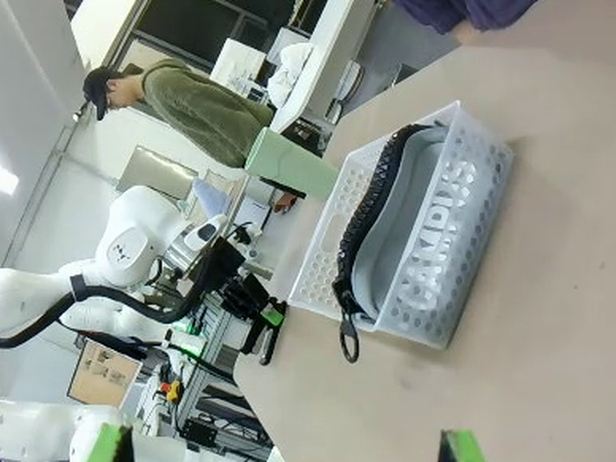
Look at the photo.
> please estimate depth for the basket at <456, 243>
Tell me briefly.
18.8 in from the camera.
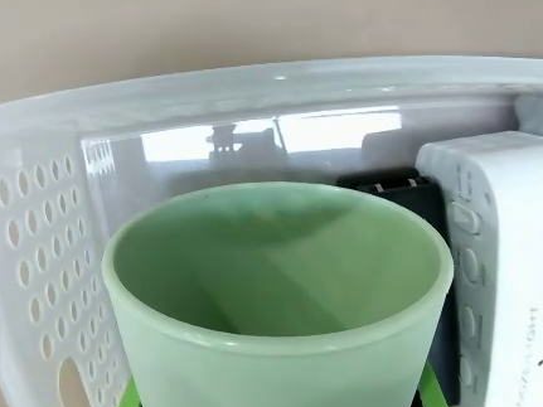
> please estimate depth for the white box at <531, 306>
Tell me briefly.
5.0 in from the camera.
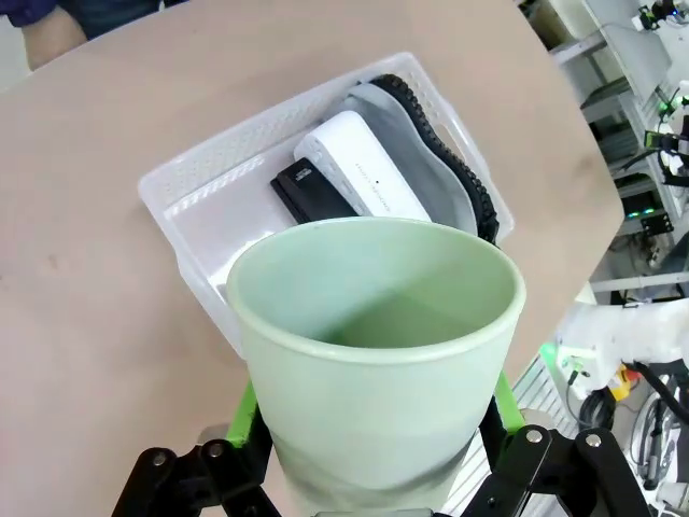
> please estimate depth for the cup at <376, 324>
Tell me briefly.
6.1 in from the camera.
